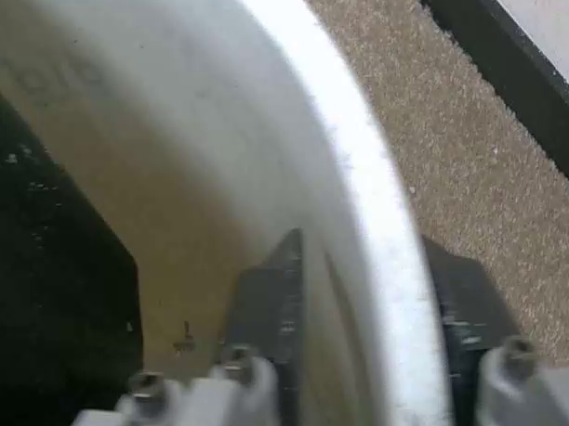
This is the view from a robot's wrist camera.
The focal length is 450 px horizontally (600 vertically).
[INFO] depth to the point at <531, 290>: 0.342 m
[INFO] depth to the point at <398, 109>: 0.418 m
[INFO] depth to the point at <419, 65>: 0.430 m
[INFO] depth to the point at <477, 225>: 0.369 m
